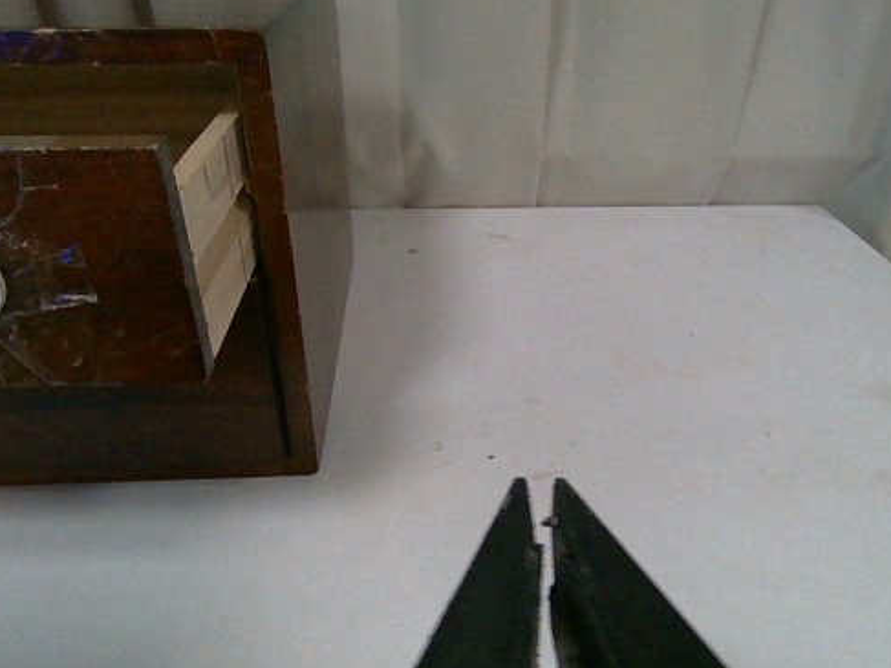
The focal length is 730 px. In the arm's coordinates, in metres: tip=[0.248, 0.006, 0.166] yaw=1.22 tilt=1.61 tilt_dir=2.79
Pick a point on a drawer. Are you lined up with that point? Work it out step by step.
Drawer: at (44, 258)
Where the gripper would land if lowered straight down: below the picture
Offset right in the picture ≈ -0.129 m
Offset up in the picture ≈ 0.115 m
Picture right, in the arm's axes = (cos(yaw), sin(yaw)) = (cos(1.22), sin(1.22)) = (0.344, 0.939)
Picture up, in the arm's axes = (-sin(yaw), cos(yaw)) = (-0.939, 0.344)
Move = offset right × picture right + offset up × picture up = -0.129 × (0.344, 0.939) + 0.115 × (-0.939, 0.344) = (-0.152, -0.082) m
Goal = tip + move = (0.248, 0.006) + (-0.152, -0.082) = (0.096, -0.076) m
Length of the move = √((-0.152)² + (-0.082)²) = 0.173 m
Lined up (within 0.02 m)? 0.173 ≥ 0.02, so no
